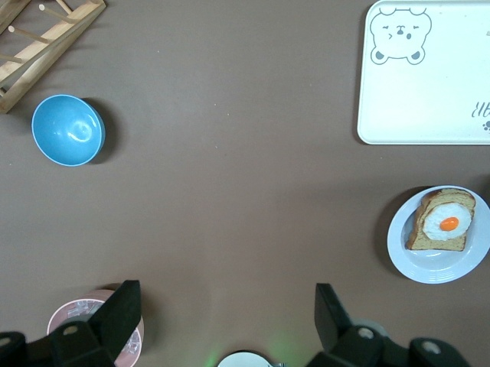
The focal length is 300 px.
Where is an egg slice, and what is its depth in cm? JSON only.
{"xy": [448, 221], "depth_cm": 59.4}
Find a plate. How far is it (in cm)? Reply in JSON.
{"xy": [431, 267], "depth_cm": 64.4}
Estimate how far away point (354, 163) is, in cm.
61.9
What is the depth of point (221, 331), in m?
0.712
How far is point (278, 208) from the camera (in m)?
0.643
